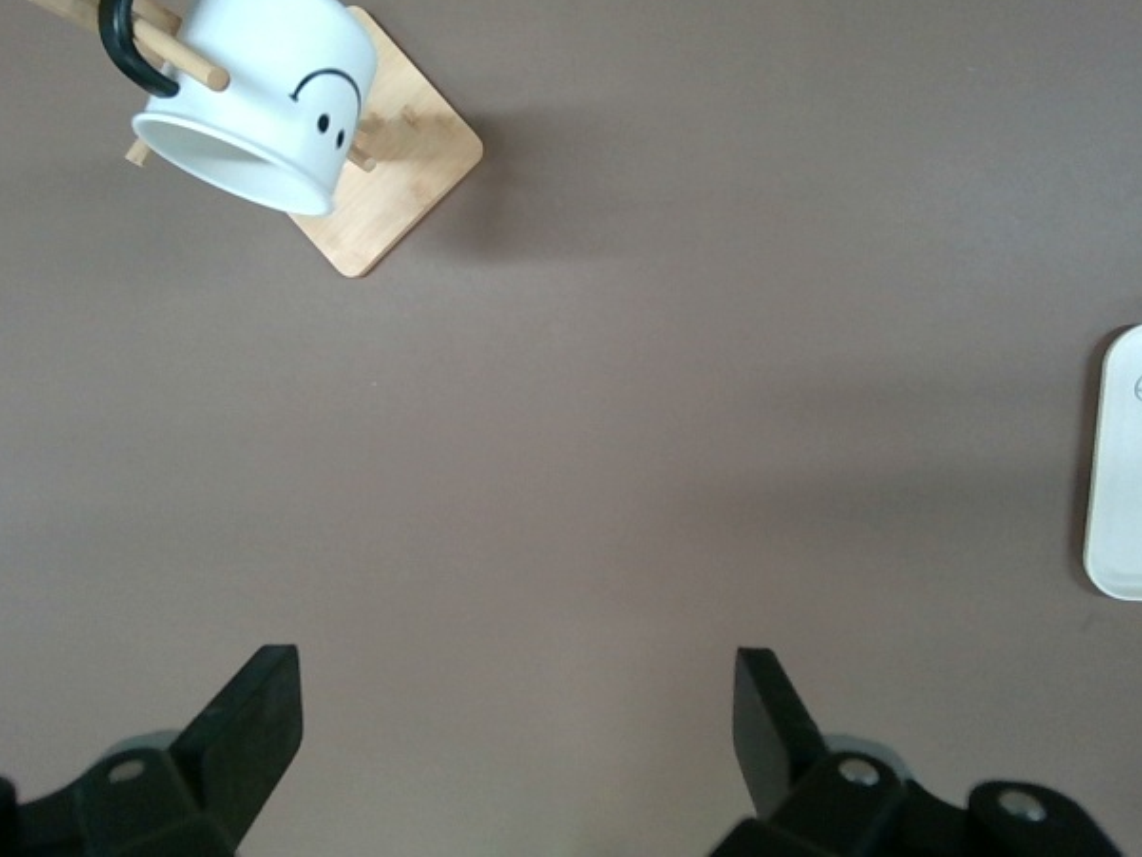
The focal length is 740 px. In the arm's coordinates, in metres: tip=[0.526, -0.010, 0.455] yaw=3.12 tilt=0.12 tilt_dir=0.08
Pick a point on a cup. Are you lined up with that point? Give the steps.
Cup: pixel (268, 139)
Spot straight below the gripper: (616, 428)
Gap right in the picture ~ -0.138 m
Gap up in the picture ~ 0.167 m
Picture right, in the arm's axes = (cos(yaw), sin(yaw)) = (cos(3.12), sin(3.12)) = (-1.000, 0.022)
Picture up, in the arm's axes = (-sin(yaw), cos(yaw)) = (-0.022, -1.000)
Move = gap right * picture right + gap up * picture up = -0.138 * (-1.000, 0.022) + 0.167 * (-0.022, -1.000) = (0.134, -0.170) m
New position = tip + move = (0.526, -0.010) + (0.134, -0.170) = (0.660, -0.180) m
Length of the move = sqrt(0.134**2 + (-0.170)**2) = 0.216 m
Lined up (within 0.02 m)? 0.216 >= 0.02, so no
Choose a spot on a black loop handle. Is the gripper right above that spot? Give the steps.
Black loop handle: pixel (116, 29)
Spot straight below the gripper: (616, 428)
Gap right in the picture ~ -0.183 m
Gap up in the picture ~ 0.204 m
Picture right, in the arm's axes = (cos(yaw), sin(yaw)) = (cos(3.12), sin(3.12)) = (-1.000, 0.022)
Picture up, in the arm's axes = (-sin(yaw), cos(yaw)) = (-0.022, -1.000)
Move = gap right * picture right + gap up * picture up = -0.183 * (-1.000, 0.022) + 0.204 * (-0.022, -1.000) = (0.179, -0.208) m
New position = tip + move = (0.526, -0.010) + (0.179, -0.208) = (0.705, -0.218) m
Length of the move = sqrt(0.179**2 + (-0.208)**2) = 0.274 m
Lined up (within 0.02 m)? 0.274 >= 0.02, so no
